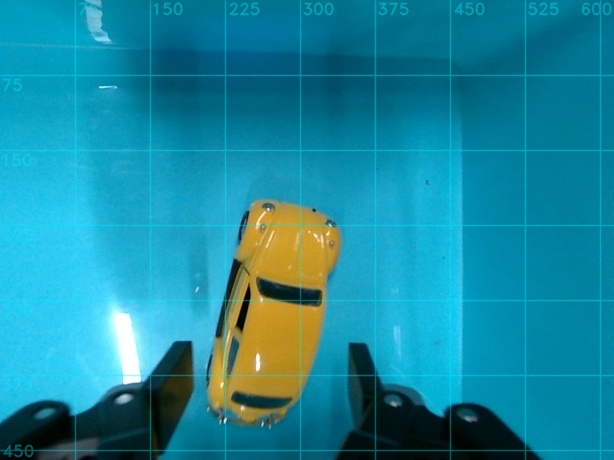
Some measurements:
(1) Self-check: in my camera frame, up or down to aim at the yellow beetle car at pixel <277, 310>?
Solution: That's a move up.
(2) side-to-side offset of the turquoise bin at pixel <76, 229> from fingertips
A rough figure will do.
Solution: Approximately 9 centimeters left.
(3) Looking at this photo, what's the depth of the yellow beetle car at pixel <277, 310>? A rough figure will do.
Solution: Depth: 17 centimeters.
